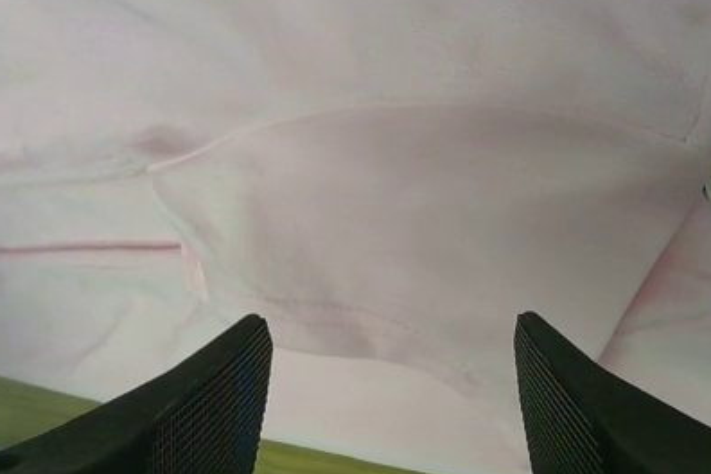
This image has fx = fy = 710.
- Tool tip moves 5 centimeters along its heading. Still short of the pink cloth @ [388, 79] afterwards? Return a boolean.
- true
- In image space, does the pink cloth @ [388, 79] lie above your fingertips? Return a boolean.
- True.
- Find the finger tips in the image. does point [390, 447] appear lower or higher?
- Point [390, 447] is lower in the image.
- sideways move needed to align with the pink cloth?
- Roughly 0.2 centimeters left for the pink cloth.
